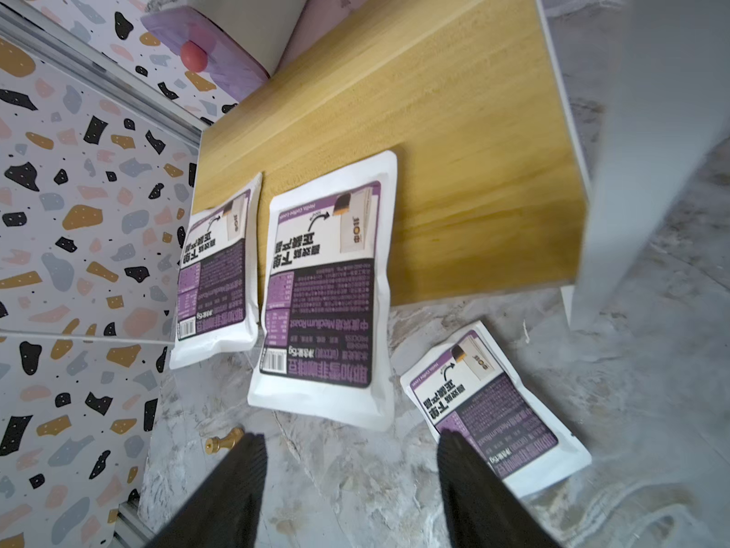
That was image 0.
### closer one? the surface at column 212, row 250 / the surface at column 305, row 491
surface at column 212, row 250

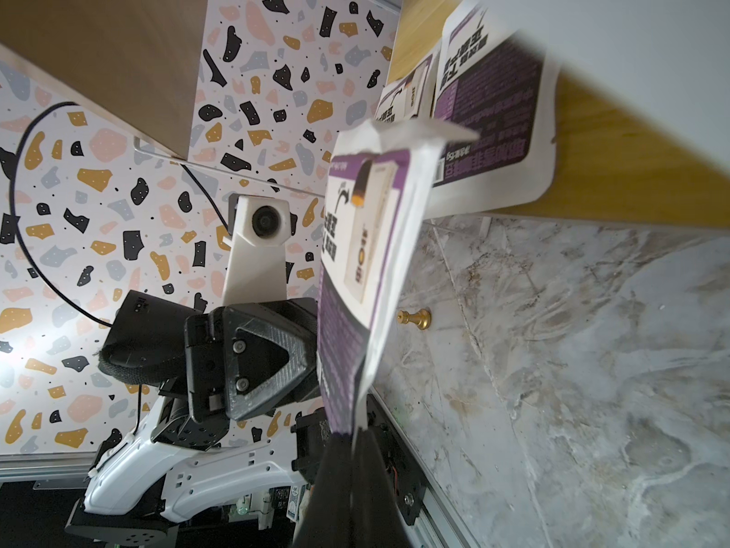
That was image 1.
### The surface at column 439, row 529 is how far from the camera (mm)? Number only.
377

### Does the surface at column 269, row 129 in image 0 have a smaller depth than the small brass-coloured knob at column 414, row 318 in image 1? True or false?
true

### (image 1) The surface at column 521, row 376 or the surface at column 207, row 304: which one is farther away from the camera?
surface at column 207, row 304

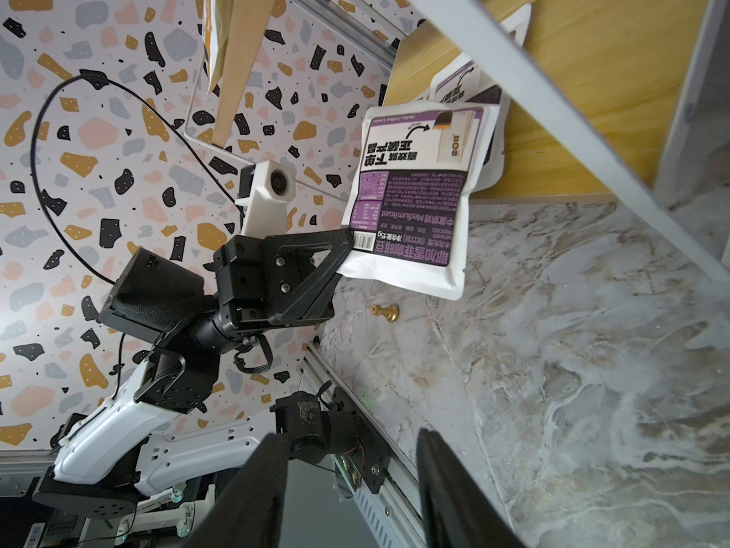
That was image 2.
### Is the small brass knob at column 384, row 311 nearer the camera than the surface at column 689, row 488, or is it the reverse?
surface at column 689, row 488

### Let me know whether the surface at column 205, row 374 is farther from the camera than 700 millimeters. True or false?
false

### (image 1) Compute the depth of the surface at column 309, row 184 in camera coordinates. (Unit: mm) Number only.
686

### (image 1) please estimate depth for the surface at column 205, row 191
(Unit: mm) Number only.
621

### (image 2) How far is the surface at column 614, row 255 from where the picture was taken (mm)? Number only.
283

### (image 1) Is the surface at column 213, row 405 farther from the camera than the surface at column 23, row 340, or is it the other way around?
surface at column 23, row 340

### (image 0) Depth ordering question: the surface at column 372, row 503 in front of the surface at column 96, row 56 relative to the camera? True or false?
true

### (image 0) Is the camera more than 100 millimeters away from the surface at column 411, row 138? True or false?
true

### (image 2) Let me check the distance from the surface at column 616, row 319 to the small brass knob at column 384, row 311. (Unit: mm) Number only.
311

